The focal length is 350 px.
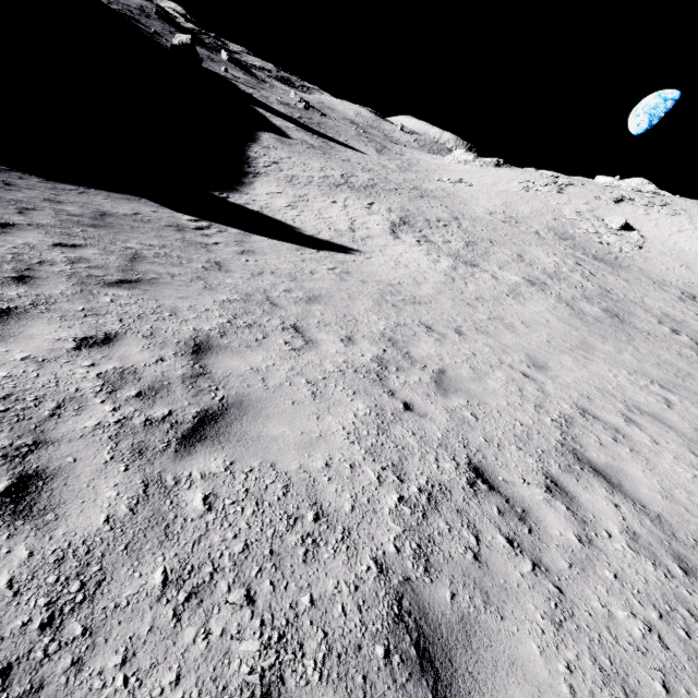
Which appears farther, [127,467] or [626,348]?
[626,348]

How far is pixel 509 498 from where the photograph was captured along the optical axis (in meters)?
3.84

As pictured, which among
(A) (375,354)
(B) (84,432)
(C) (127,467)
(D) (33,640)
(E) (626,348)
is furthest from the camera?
(E) (626,348)

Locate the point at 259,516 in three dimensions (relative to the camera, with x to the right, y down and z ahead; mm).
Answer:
(-681, 1267, 2641)

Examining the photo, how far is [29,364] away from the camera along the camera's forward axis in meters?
3.38

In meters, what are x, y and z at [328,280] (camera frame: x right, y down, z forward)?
(-0.65, -2.19, 11.20)

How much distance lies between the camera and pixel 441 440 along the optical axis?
178 inches

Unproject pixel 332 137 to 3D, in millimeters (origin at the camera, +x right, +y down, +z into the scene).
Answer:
(-2809, -35072, 58000)

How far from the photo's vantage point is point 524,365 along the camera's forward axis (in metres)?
8.45

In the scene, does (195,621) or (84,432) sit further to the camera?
(84,432)

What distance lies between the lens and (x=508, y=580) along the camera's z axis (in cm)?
283

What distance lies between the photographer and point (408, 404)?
5211 millimetres

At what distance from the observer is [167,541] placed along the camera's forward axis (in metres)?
2.26

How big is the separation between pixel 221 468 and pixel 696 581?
479 centimetres

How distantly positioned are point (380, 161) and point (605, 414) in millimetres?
56445

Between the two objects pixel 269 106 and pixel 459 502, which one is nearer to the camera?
pixel 459 502

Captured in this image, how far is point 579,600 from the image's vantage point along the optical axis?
9.45ft

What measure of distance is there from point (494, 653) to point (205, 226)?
1470 cm

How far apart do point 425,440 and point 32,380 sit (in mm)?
4148

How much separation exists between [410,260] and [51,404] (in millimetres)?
17026

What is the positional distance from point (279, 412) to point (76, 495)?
6.44ft

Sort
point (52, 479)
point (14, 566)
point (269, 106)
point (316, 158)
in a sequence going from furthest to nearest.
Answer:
point (269, 106), point (316, 158), point (52, 479), point (14, 566)

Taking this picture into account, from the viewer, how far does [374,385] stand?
5.46 metres
